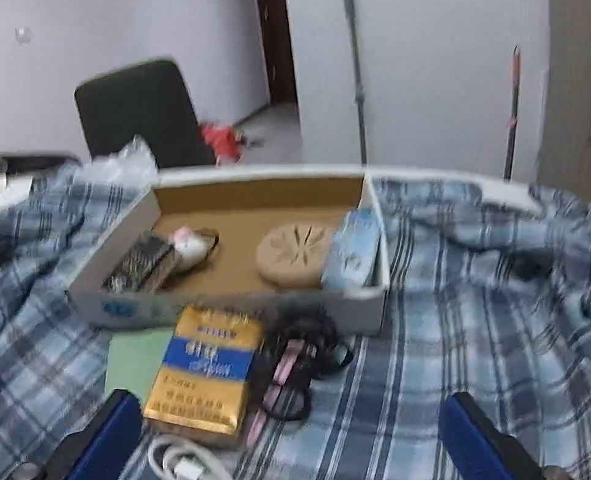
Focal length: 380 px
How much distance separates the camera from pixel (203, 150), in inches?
It's about 50.0in away.
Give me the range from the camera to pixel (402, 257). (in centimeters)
Looks like 32.1cm.
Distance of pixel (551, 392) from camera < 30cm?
yes
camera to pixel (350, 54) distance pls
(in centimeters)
126.0cm, roughly.
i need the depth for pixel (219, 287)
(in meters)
Approximately 0.305m.
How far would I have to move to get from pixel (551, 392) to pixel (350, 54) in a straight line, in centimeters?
Best guess: 133.1cm.
